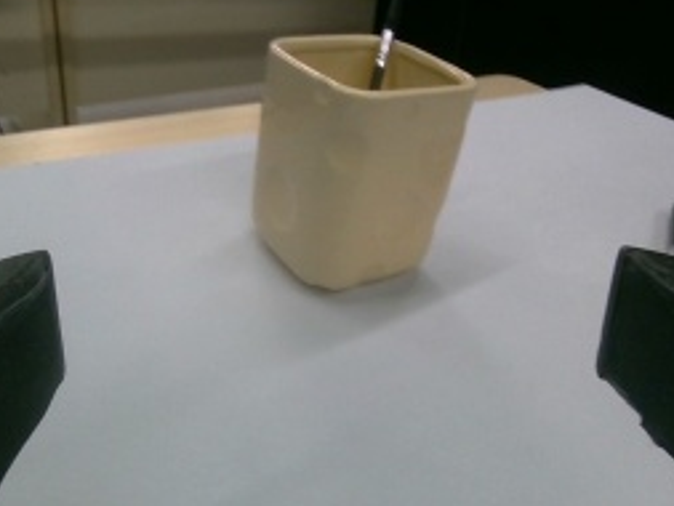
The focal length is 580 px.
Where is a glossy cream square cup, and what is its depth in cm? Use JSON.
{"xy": [360, 145], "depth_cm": 24.4}
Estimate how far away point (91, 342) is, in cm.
25.2
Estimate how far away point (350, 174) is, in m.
0.252
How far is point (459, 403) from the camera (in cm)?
24.4
